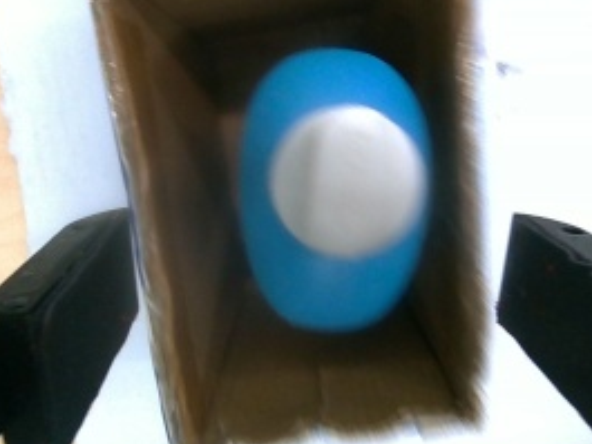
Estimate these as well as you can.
how much further back is the spot at pixel [251, 16] compared to the spot at pixel [371, 413]
Use a full sentence.
The depth offset of the spot at pixel [251, 16] relative to the spot at pixel [371, 413] is 76 millimetres.
Need to know if the spot at pixel [7, 355] is further from the camera than the spot at pixel [164, 235].
no
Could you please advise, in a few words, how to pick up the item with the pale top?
Lower in and grip its sides gently.
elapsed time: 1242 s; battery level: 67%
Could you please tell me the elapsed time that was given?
The elapsed time is 1242 s.
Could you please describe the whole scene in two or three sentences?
A blue, rounded object with a pale, round top sits inside an open brown cardboard box, seen from above. The box rests on a white surface, with a bit of orange-brown surface visible at the left edge. Dark gripper fingers show at both sides, and the picture is rather blurry.
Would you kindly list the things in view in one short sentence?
I can see an open cardboard box, a blue object with a pale round top, a white surface and two dark gripper fingers.
The open cardboard box seen at [159, 215] — depth? Use a full sentence.
The depth of the open cardboard box seen at [159, 215] is 142 millimetres.
